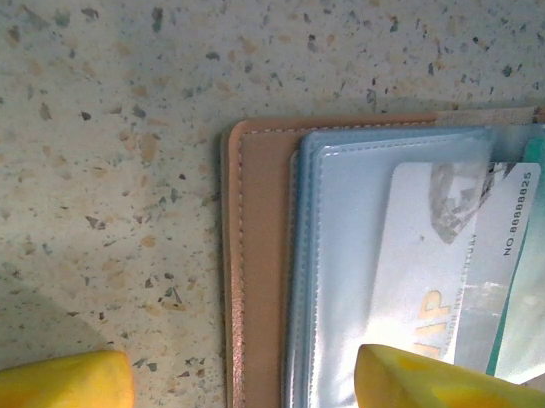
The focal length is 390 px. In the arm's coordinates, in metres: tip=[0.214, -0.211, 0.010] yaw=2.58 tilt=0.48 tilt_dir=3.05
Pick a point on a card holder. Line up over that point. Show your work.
Card holder: pixel (260, 282)
Where the gripper would land: (229, 357)
Gap right in the image ~ 0.008 m
Gap up in the image ~ 0.019 m
Image right, in the arm's axes = (cos(yaw), sin(yaw)) = (cos(2.58), sin(2.58)) = (-0.846, 0.533)
Image up, in the arm's axes = (-sin(yaw), cos(yaw)) = (-0.533, -0.846)
Move = gap right * image right + gap up * image up = 0.008 * (-0.846, 0.533) + 0.019 * (-0.533, -0.846) = (-0.017, -0.012) m
Goal = tip + move = (0.214, -0.211) + (-0.017, -0.012) = (0.197, -0.223) m
Distance to move = sqrt((-0.017)**2 + (-0.012)**2) = 0.021 m
Lined up before the move (within 0.02 m)? 0.021 >= 0.02, so no
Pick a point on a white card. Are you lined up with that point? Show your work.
White card: pixel (430, 252)
Where the gripper would land: (229, 357)
Gap right in the image ~ 0.055 m
Gap up in the image ~ 0.023 m
Image right, in the arm's axes = (cos(yaw), sin(yaw)) = (cos(2.58), sin(2.58)) = (-0.846, 0.533)
Image up, in the arm's axes = (-sin(yaw), cos(yaw)) = (-0.533, -0.846)
Move = gap right * image right + gap up * image up = 0.055 * (-0.846, 0.533) + 0.023 * (-0.533, -0.846) = (-0.059, 0.010) m
Goal = tip + move = (0.214, -0.211) + (-0.059, 0.010) = (0.155, -0.201) m
Distance to move = sqrt((-0.059)**2 + 0.010**2) = 0.060 m
Lined up (within 0.02 m)? 0.060 >= 0.02, so no
